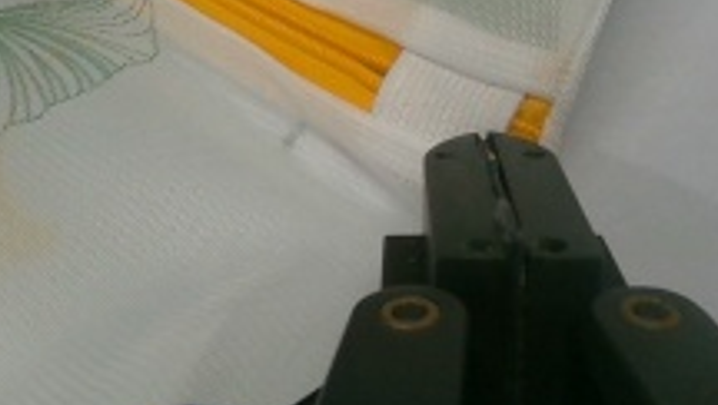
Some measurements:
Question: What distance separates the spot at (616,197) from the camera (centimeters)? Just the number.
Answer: 10.8

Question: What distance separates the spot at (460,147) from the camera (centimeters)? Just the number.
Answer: 9.2

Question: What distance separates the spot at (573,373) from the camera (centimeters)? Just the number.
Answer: 7.3

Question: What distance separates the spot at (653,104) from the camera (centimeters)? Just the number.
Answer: 11.1

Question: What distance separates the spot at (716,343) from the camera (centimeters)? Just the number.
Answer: 6.1

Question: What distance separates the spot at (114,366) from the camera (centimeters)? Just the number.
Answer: 11.3

